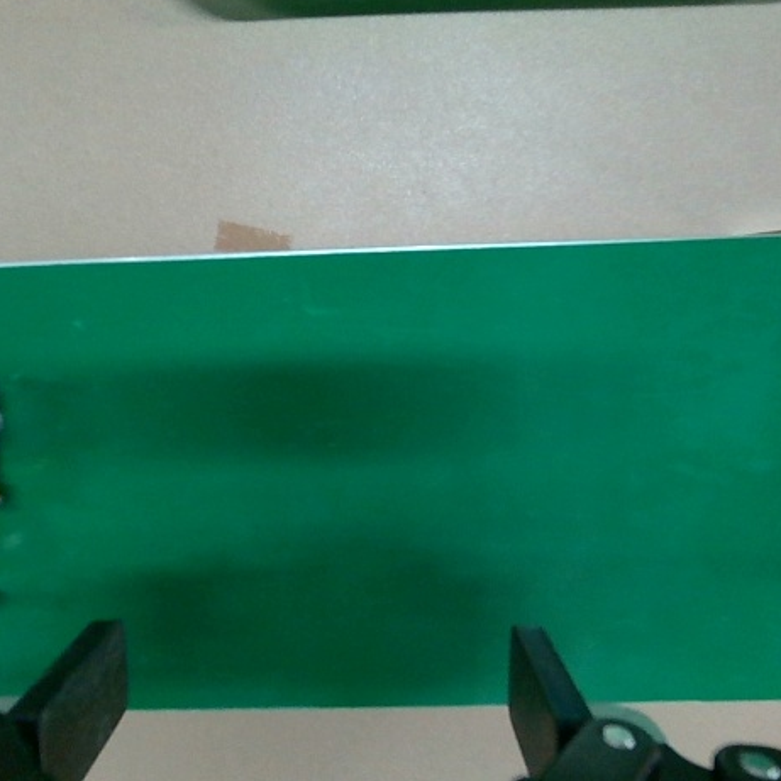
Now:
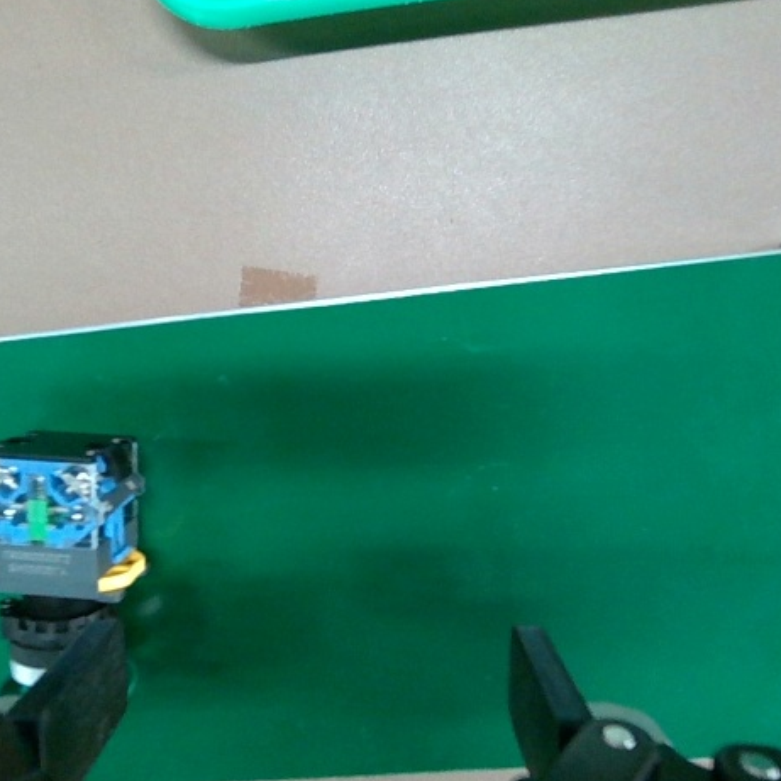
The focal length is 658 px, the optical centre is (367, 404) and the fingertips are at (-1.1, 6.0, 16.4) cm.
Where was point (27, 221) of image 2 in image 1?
[7, 158]
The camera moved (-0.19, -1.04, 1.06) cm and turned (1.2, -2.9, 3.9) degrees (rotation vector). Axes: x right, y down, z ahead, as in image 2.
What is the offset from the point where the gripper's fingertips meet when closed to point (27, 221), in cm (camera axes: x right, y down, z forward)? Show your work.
In image 1: (7, 158)
Lens distortion: small
With the camera's turn undone = (7, 158) rotated by (-1.2, 2.9, -3.9) degrees = (37, 203)
Parallax in y = 203 - 221 = -18 px
Pixels from centre = 203 - 404 = -201 px
Depth = (focal length × move down - pixels from centre × move ahead) / parallax = (658 × (-1.04) - (-201) × 1.06) / (-18) = (-684.32 - (-213.06)) / (-18) = -471.26 / (-18) = 26.2 cm
Right of the camera ≈ -13.7 cm
Down from the camera ≈ -7.4 cm
Offset = (right, down, depth) - fingertips = (-13.7, -7.4, 26.2) - (-1.1, 6.0, 16.4) = (-12.6, -13.4, 9.8) cm
Between the fingers? no
